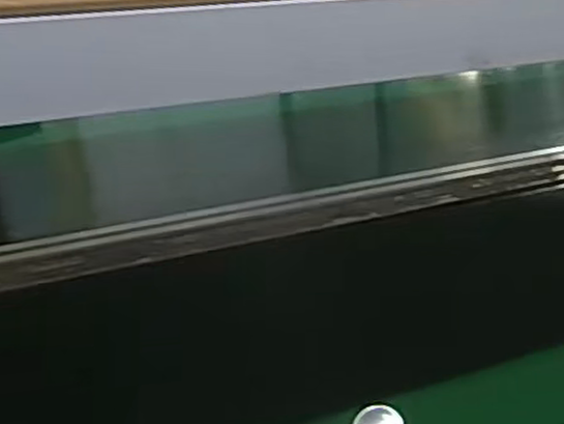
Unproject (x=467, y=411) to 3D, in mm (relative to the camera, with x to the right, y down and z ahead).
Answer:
(217, 234, 819)

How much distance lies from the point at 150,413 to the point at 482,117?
7.124 feet

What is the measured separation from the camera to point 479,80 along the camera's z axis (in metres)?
2.73

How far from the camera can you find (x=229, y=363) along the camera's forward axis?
90.7cm

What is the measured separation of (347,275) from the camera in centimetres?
92.3

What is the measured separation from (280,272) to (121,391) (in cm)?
21.9

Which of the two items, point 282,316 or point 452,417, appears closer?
point 452,417

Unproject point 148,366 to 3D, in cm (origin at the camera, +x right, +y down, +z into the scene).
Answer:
(-14.3, 17.6, 88.4)

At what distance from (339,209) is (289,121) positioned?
1.98m

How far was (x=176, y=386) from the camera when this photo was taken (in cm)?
89.3

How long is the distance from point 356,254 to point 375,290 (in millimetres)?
54

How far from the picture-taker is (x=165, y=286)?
35.17 inches

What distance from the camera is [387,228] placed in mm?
932

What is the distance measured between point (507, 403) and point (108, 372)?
450 mm

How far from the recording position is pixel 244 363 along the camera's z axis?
910mm

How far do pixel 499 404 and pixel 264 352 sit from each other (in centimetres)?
29.3

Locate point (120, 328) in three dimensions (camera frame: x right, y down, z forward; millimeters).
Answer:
(-171, 130, 874)

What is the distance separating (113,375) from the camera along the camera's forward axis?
86.6cm

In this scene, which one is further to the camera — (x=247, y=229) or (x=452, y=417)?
(x=247, y=229)

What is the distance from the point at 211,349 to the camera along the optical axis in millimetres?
906
